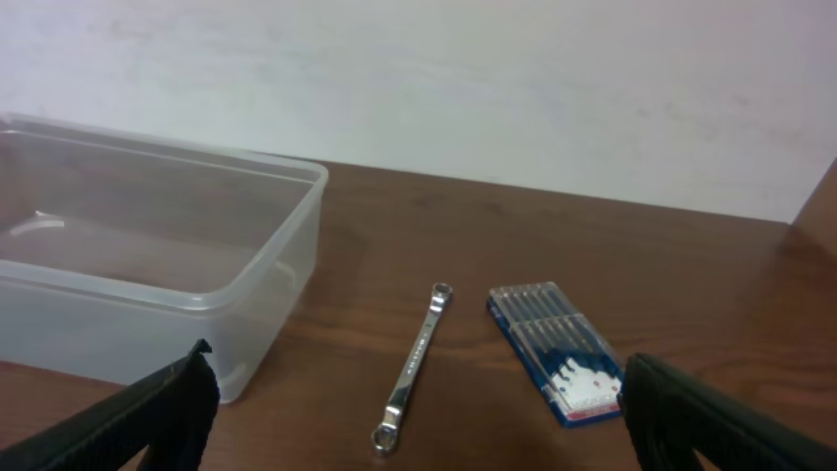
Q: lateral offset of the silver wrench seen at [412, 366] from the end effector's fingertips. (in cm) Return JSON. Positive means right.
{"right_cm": -0.3}

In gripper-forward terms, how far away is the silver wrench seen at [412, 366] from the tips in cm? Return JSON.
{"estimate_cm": 17.2}

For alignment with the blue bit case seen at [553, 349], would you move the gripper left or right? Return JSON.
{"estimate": "right"}

